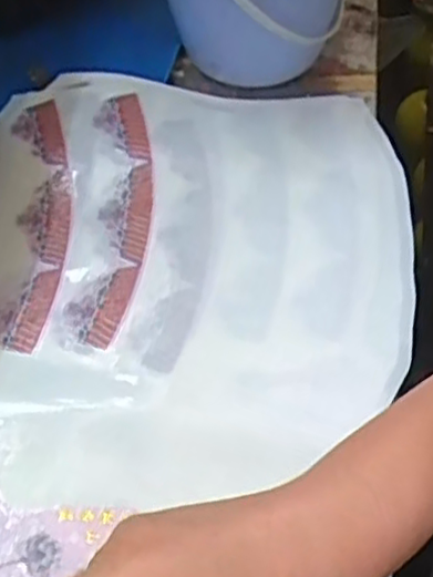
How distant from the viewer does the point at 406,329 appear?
1.485 ft

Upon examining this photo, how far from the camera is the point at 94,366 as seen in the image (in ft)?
1.446

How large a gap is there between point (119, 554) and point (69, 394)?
18.8 cm

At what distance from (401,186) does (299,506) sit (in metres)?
0.322

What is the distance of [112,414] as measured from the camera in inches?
16.14

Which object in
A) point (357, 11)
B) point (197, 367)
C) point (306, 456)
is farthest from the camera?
point (357, 11)

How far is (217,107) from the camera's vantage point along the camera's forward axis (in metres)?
0.573

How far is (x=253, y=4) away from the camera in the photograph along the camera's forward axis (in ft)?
1.650

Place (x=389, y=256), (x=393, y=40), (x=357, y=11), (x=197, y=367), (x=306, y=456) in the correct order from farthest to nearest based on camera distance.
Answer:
(x=393, y=40)
(x=357, y=11)
(x=389, y=256)
(x=197, y=367)
(x=306, y=456)

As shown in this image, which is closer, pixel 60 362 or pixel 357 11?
pixel 60 362

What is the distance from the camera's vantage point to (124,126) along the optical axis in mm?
548

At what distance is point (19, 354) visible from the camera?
44.8 cm

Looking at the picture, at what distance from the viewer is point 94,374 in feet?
1.428

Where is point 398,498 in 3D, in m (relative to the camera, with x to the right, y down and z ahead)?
(0.063, 0.074, 0.254)

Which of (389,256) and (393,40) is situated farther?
(393,40)

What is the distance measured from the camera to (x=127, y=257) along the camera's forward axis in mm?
493

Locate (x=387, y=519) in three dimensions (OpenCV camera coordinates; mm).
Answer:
(59, 79, 249)

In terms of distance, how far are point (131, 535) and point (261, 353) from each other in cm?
20.3

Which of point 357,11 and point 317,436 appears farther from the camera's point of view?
point 357,11

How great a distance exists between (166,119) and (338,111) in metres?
0.128

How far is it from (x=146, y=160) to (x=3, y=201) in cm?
9.8

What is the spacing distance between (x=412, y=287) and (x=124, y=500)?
223 mm

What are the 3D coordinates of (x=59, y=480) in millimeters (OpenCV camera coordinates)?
(-82, 101, 395)
